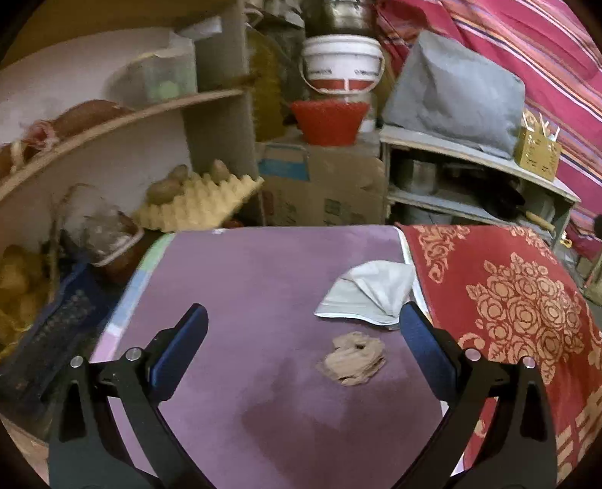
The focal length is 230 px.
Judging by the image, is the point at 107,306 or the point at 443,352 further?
the point at 107,306

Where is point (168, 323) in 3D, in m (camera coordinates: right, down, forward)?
(-0.145, 0.087, 0.217)

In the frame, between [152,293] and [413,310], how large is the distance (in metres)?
0.286

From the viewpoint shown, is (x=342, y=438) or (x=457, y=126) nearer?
(x=342, y=438)

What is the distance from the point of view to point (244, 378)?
0.571 ft

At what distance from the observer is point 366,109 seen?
56.4 centimetres

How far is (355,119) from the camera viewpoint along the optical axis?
570mm

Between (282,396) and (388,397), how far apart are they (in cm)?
8.6

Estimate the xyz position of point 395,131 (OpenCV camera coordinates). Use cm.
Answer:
(30.0, -35.9, 64.8)

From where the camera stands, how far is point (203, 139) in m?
0.635

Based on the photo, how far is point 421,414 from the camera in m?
0.133

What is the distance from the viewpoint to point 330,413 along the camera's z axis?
14.8 cm

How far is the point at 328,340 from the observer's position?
0.662 ft

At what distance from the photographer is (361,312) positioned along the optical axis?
20.3cm

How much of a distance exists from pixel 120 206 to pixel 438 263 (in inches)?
27.59

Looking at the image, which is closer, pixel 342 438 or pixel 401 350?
pixel 342 438

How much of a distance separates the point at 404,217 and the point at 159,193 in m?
0.821
